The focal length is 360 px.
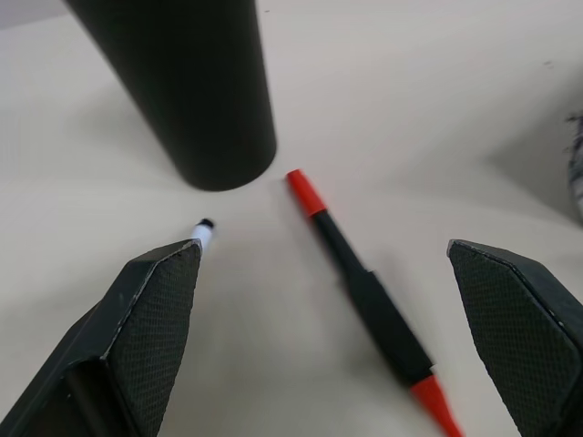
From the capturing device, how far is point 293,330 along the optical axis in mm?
134

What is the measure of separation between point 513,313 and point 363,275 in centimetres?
7.2

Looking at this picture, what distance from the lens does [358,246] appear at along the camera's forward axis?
0.15 m

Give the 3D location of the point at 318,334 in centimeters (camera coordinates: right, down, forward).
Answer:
(1.0, 4.2, 13.2)

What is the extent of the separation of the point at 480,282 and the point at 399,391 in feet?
0.17

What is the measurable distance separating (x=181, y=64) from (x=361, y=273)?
4.15 inches

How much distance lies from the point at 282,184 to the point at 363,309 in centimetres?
7.9

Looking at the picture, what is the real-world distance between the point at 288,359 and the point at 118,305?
0.08 m

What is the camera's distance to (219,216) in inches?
6.98

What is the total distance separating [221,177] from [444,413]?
0.14 metres

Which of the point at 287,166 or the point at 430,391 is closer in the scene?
the point at 430,391

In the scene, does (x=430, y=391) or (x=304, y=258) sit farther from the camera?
(x=304, y=258)

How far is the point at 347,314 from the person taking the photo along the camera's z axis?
136 mm

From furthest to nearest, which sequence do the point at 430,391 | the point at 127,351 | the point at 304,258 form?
the point at 304,258 → the point at 430,391 → the point at 127,351

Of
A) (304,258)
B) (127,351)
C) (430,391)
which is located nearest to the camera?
(127,351)

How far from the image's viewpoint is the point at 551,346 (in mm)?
61

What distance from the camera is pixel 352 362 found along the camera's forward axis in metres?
0.12

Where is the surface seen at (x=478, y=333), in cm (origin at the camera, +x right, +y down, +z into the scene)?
(4.5, 2.8, 8.7)

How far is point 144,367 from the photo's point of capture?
0.07 meters

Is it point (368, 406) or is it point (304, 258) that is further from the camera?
point (304, 258)

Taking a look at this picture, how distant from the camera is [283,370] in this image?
0.12 metres

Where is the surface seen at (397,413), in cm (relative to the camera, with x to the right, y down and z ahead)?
(3.3, 6.1, 11.3)

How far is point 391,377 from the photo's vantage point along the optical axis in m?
0.12
